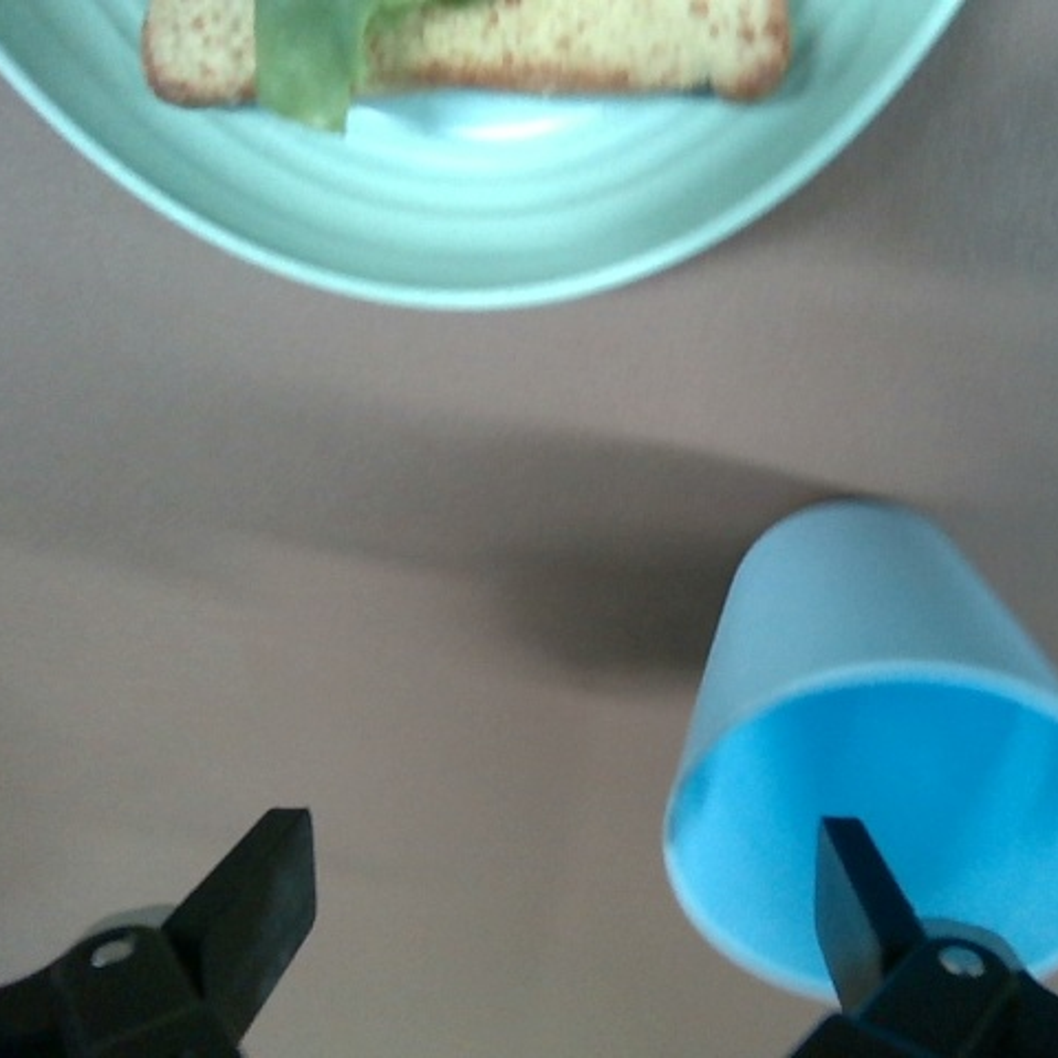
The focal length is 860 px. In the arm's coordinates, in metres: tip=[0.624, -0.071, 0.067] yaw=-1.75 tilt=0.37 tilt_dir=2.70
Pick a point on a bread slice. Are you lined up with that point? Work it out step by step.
Bread slice: pixel (516, 45)
Spot straight below the gripper: (606, 657)
Offset right in the picture ~ -0.007 m
Offset up in the picture ~ 0.141 m
Picture right, in the arm's axes = (cos(yaw), sin(yaw)) = (cos(-1.75), sin(-1.75)) = (-0.178, -0.984)
Picture up, in the arm's axes = (-sin(yaw), cos(yaw)) = (0.984, -0.178)
Move = offset right * picture right + offset up * picture up = -0.007 * (-0.178, -0.984) + 0.141 * (0.984, -0.178) = (0.140, -0.018) m
Goal = tip + move = (0.624, -0.071) + (0.140, -0.018) = (0.764, -0.089) m
Distance to move = sqrt(0.140**2 + (-0.018)**2) = 0.141 m
Lined up (within 0.02 m)? 0.141 >= 0.02, so no
